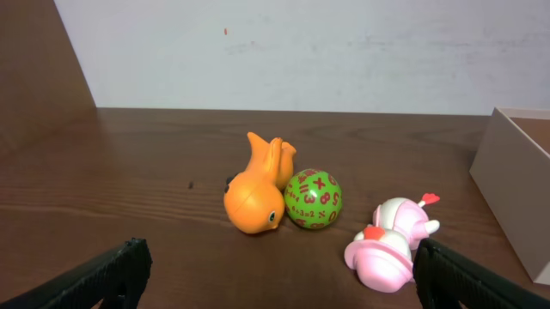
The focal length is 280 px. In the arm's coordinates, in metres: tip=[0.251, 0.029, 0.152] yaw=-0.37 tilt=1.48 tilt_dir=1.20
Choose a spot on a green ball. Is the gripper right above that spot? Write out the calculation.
Green ball: pixel (312, 190)
Where the gripper would land: below the picture
Gap right in the picture ≈ 0.035 m
Gap up in the picture ≈ 0.170 m
Picture right, in the arm's axes = (cos(yaw), sin(yaw)) = (cos(-0.37), sin(-0.37)) = (0.932, -0.362)
Picture up, in the arm's axes = (-sin(yaw), cos(yaw)) = (0.362, 0.932)
Move = gap right · picture right + gap up · picture up = 0.035 · (0.932, -0.362) + 0.170 · (0.362, 0.932) = (0.094, 0.146) m
Target = tip + move = (0.251, 0.029) + (0.094, 0.146) = (0.345, 0.175) m
Distance to move = √(0.094² + 0.146²) = 0.174 m
Lined up (within 0.02 m)? 0.174 ≥ 0.02, so no
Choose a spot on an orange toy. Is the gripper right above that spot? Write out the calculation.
Orange toy: pixel (253, 198)
Where the gripper would land: below the picture
Gap right in the picture ≈ -0.028 m
Gap up in the picture ≈ 0.164 m
Picture right, in the arm's axes = (cos(yaw), sin(yaw)) = (cos(-0.37), sin(-0.37)) = (0.932, -0.362)
Picture up, in the arm's axes = (-sin(yaw), cos(yaw)) = (0.362, 0.932)
Move = gap right · picture right + gap up · picture up = -0.028 · (0.932, -0.362) + 0.164 · (0.362, 0.932) = (0.033, 0.163) m
Target = tip + move = (0.251, 0.029) + (0.033, 0.163) = (0.284, 0.192) m
Distance to move = √(0.033² + 0.163²) = 0.166 m
Lined up (within 0.02 m)? 0.166 ≥ 0.02, so no
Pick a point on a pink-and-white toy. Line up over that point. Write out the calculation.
Pink-and-white toy: pixel (376, 254)
Where the gripper would land: below the picture
Gap right in the picture ≈ 0.086 m
Gap up in the picture ≈ 0.100 m
Picture right, in the arm's axes = (cos(yaw), sin(yaw)) = (cos(-0.37), sin(-0.37)) = (0.932, -0.362)
Picture up, in the arm's axes = (-sin(yaw), cos(yaw)) = (0.362, 0.932)
Move = gap right · picture right + gap up · picture up = 0.086 · (0.932, -0.362) + 0.100 · (0.362, 0.932) = (0.116, 0.062) m
Target = tip + move = (0.251, 0.029) + (0.116, 0.062) = (0.367, 0.091) m
Distance to move = √(0.116² + 0.062²) = 0.132 m
Lined up already (within 0.02 m)? 0.132 ≥ 0.02, so no
